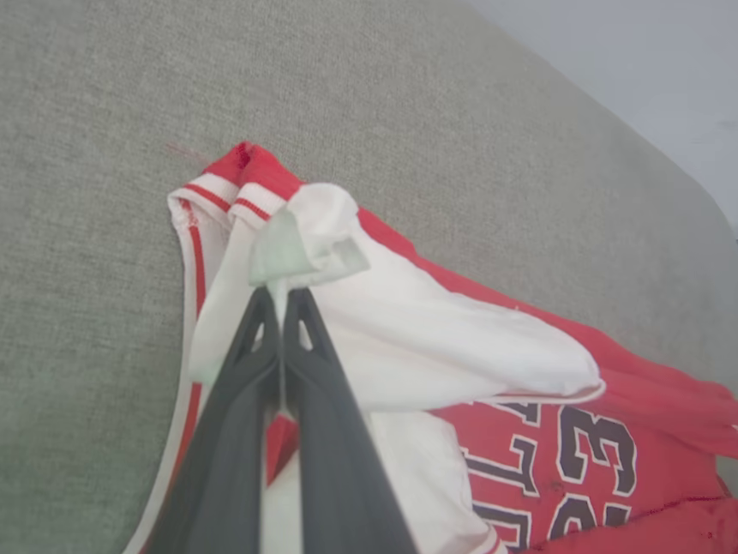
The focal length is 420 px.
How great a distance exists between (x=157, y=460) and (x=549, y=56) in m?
0.704

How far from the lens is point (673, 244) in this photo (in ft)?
1.402

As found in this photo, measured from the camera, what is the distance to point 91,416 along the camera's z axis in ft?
0.402

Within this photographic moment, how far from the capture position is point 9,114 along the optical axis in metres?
0.125

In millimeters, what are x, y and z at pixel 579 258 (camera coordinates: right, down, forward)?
(144, -13, 314)

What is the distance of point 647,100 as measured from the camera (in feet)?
2.341

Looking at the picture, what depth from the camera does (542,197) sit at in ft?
1.010

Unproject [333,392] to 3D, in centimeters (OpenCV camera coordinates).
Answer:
(-0.6, 2.0, 7.3)

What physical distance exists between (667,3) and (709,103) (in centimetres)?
23.6

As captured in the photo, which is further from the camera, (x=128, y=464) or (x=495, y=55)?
(x=495, y=55)

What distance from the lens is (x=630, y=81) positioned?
2.213 ft

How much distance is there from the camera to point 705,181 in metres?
0.906

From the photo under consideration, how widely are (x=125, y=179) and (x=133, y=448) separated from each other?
0.096 metres

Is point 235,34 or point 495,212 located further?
point 495,212

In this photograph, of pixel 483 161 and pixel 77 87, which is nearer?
pixel 77 87

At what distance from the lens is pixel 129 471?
0.127 m

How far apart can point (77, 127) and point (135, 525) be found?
14.0cm

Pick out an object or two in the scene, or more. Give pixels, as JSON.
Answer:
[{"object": "white sleeve", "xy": [441, 338]}]
